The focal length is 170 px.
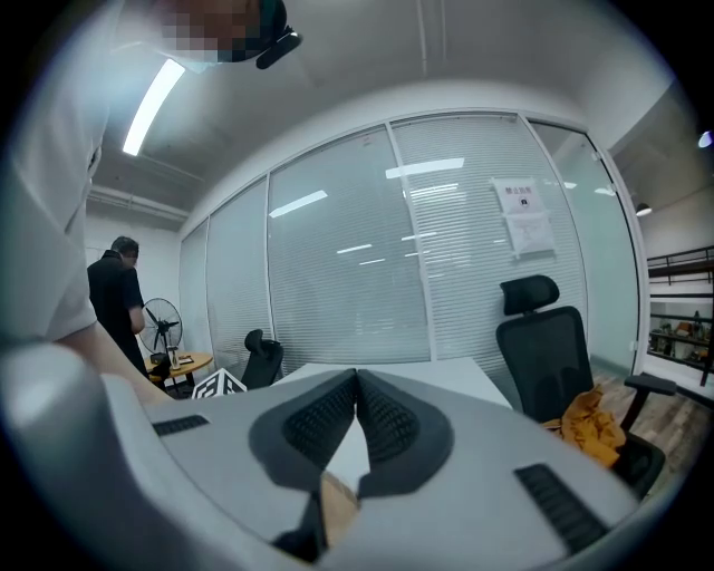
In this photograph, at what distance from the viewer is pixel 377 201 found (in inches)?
37.55

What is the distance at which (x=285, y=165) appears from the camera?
3.966 ft

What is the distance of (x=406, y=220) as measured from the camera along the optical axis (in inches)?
35.44

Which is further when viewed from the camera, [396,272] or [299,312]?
[299,312]

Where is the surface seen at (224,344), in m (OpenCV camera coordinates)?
(-1.331, 0.577, 1.345)

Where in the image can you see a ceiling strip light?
(151, 96)

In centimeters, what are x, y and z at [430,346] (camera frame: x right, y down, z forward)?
(37.6, 32.7, 83.7)

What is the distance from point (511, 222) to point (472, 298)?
0.499 metres

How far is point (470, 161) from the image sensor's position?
0.795m

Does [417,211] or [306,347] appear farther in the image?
[306,347]

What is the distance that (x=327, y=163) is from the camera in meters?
1.078

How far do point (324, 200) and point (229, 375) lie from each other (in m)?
1.126

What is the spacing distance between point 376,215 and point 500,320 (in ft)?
2.996

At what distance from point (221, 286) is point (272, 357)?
1.029m

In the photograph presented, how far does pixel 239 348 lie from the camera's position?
1.271 m

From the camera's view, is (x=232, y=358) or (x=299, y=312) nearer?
(x=299, y=312)

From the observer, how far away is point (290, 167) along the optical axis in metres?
1.185

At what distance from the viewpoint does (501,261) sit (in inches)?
29.32
